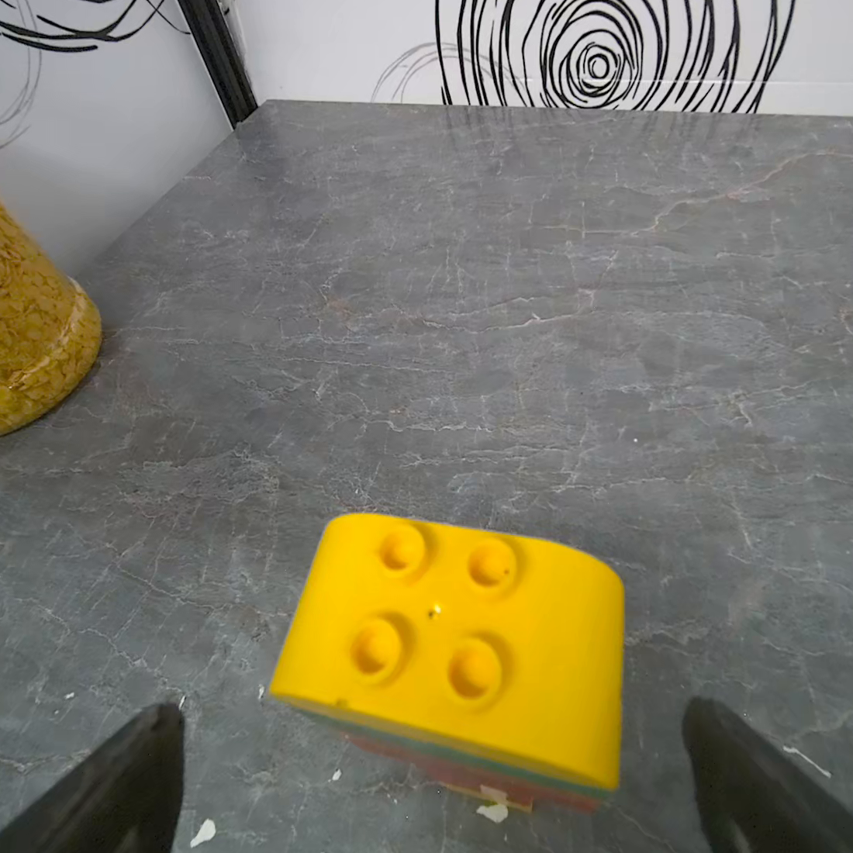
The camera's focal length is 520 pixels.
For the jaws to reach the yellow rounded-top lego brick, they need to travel 0.002 meters to the right, 0.022 meters up and 0.001 meters back.
